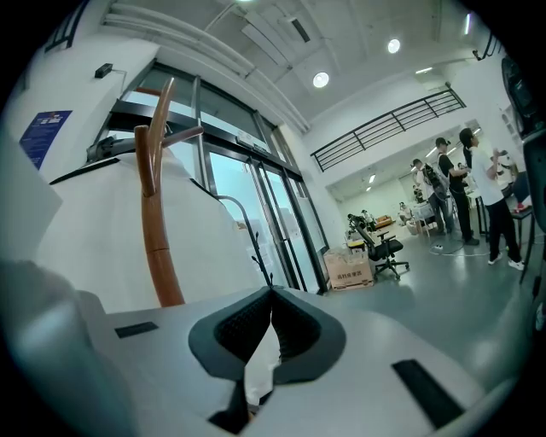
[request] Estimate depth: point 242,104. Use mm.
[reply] roughly 2530 millimeters
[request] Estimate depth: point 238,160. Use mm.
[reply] roughly 1613 millimeters
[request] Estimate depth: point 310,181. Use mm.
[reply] roughly 3232 millimeters
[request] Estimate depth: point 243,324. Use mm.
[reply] roughly 69 millimeters
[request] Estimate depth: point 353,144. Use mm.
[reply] roughly 3444 millimeters
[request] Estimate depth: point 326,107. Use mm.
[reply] roughly 3520 millimeters
